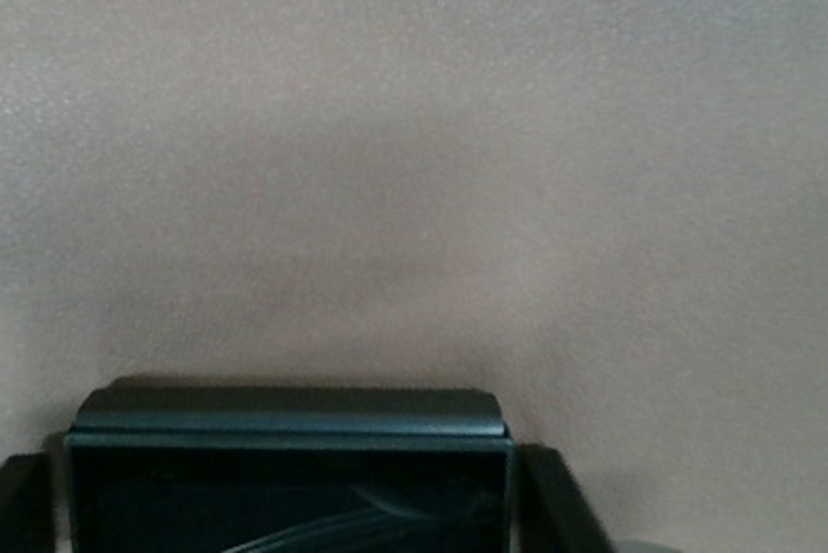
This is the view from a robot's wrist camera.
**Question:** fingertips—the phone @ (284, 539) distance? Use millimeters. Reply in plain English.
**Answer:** The gap is 34 millimetres.

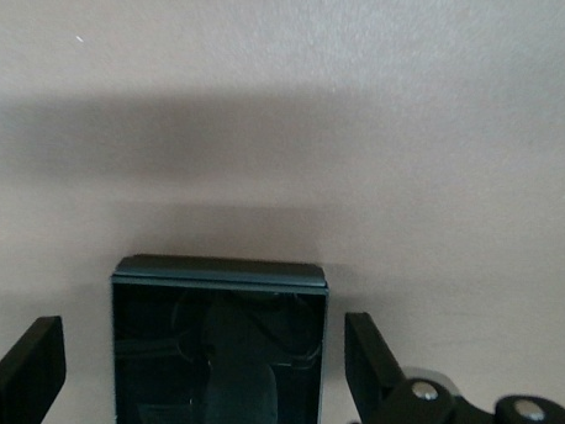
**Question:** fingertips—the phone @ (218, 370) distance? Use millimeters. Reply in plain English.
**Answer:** The gap is 16 millimetres.

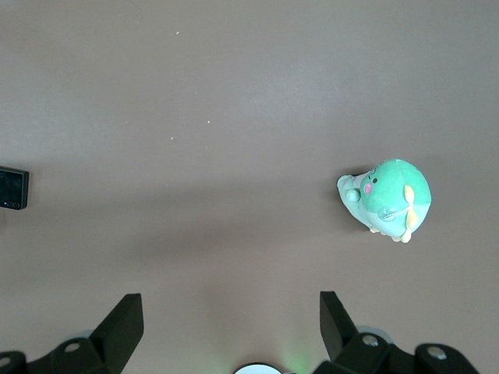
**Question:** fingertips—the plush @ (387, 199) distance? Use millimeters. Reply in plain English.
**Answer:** The gap is 371 millimetres.

